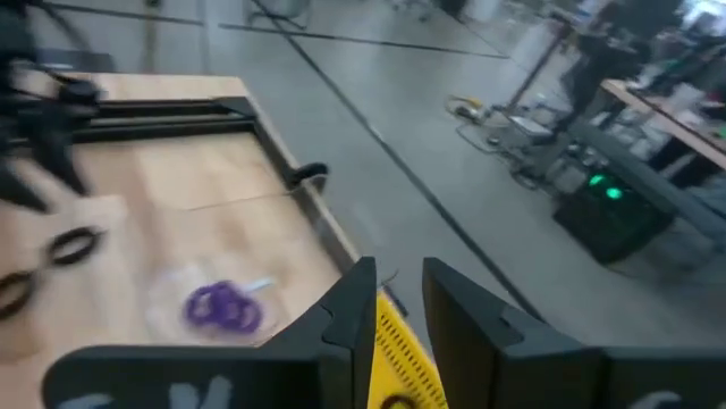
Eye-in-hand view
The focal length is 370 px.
As the camera sees it, on which side, right or left, is the purple spring keychain at x=220, y=307 free to be touched without a sideways swipe also catching the black spring keychain at x=84, y=236? Return JSON.
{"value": "right"}
With pixel rows counted downward from the top edge, which has the smaller row number, the purple spring keychain at x=220, y=307 or the black spring keychain at x=84, y=236? Return JSON.
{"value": "the black spring keychain"}
To line the purple spring keychain at x=220, y=307 up vertically with the black spring keychain at x=84, y=236 in the picture, must the purple spring keychain at x=220, y=307 slide to the right? Return JSON.
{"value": "no"}
When a scanner sweeps this picture from top to bottom, does it reach the black spring keychain at x=84, y=236 earlier than the purple spring keychain at x=220, y=307? Return JSON.
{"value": "yes"}
